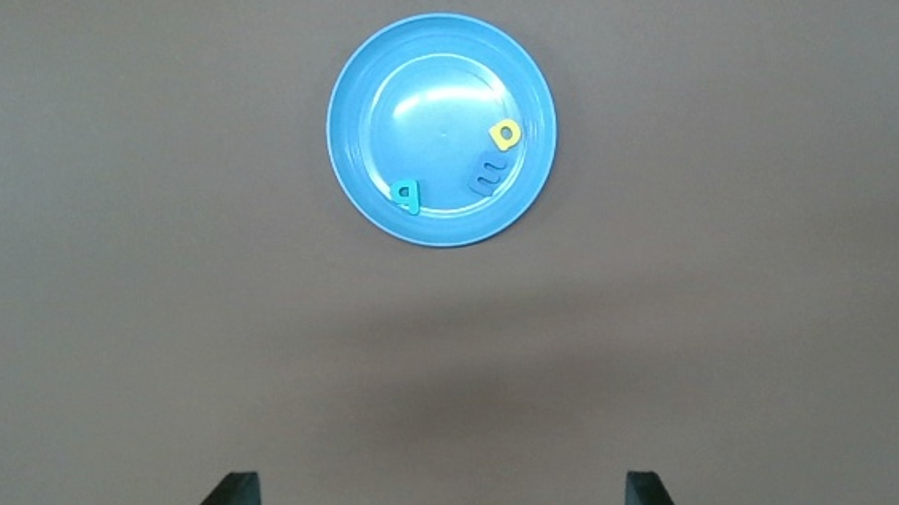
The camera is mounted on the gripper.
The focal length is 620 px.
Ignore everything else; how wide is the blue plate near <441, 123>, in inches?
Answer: 7.7 inches
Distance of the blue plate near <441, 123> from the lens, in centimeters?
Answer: 54.7 centimeters
